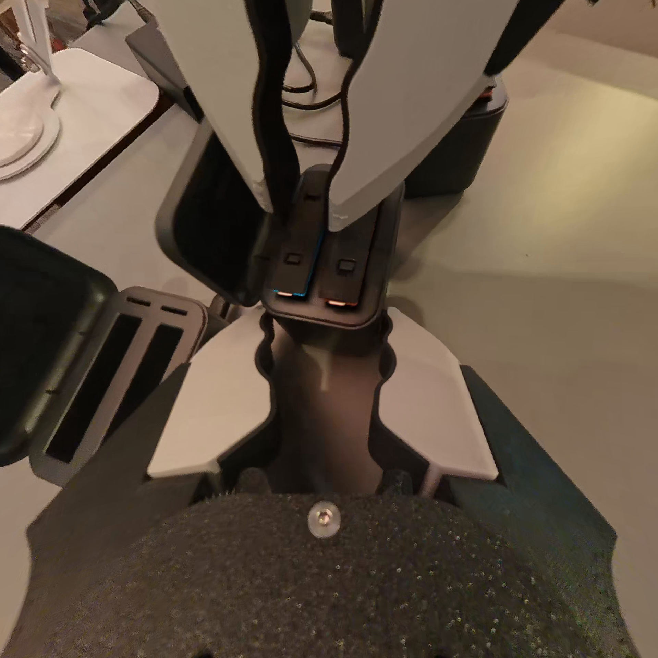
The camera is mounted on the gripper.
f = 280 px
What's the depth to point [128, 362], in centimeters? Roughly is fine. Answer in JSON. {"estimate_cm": 11}
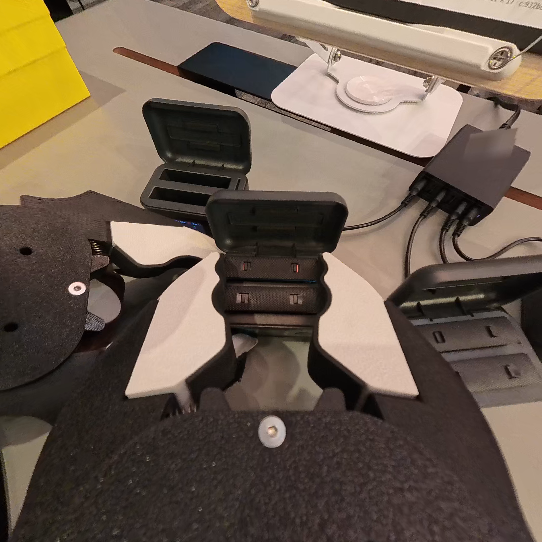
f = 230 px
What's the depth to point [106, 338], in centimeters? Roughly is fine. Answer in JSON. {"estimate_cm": 11}
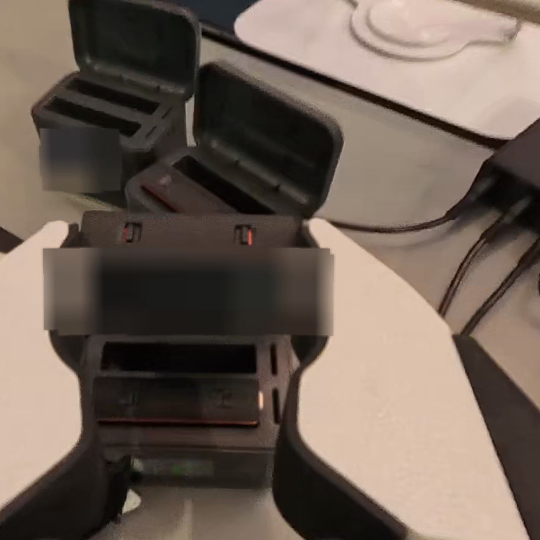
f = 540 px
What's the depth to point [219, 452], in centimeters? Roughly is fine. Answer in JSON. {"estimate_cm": 18}
